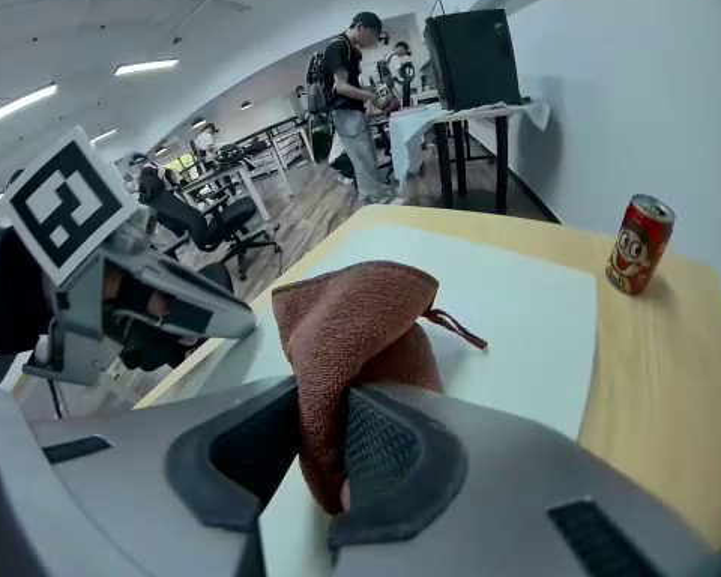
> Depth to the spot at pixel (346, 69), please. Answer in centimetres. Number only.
107.9
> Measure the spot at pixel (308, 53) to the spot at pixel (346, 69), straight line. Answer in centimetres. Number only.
344.5
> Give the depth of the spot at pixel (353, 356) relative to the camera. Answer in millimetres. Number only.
93
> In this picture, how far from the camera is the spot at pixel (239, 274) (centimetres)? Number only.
171.7
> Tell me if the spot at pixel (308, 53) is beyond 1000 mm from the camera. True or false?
True.
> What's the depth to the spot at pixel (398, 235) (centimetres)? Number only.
23.3
